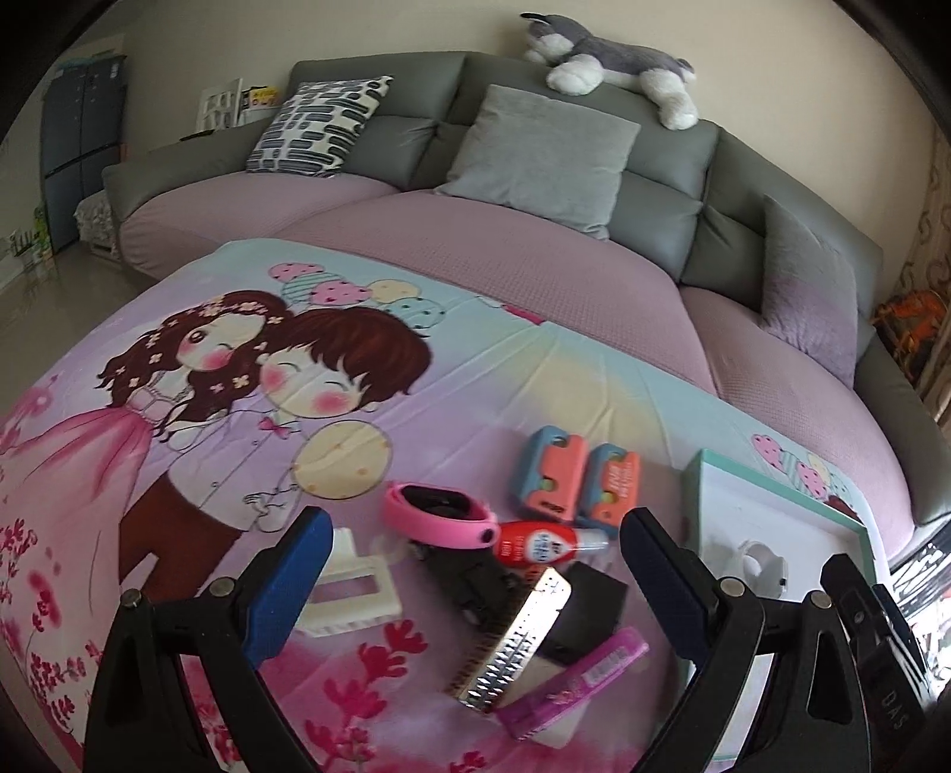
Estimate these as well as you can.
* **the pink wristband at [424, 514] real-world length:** 0.062 metres
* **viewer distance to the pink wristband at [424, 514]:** 0.173 metres
